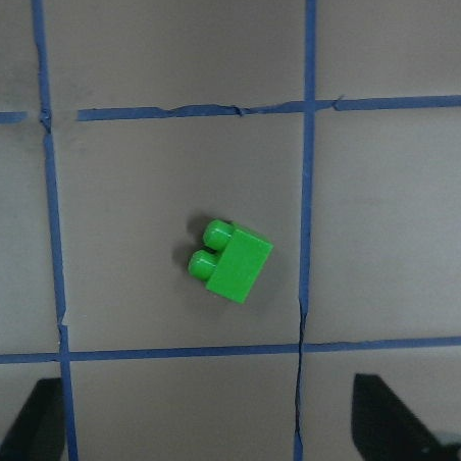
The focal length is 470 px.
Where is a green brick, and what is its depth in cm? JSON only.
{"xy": [231, 266], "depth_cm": 42.7}
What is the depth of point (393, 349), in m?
0.477
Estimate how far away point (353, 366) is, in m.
0.481
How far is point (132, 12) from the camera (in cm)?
41.0
